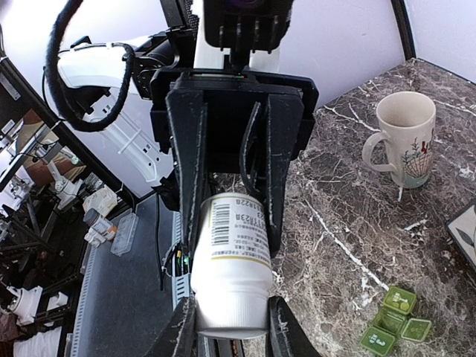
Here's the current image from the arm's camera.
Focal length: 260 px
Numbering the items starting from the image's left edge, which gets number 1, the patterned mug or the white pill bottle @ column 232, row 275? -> the white pill bottle
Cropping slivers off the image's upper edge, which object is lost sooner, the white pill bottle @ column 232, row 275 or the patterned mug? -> the patterned mug
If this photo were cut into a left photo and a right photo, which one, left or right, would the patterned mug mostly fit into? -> right
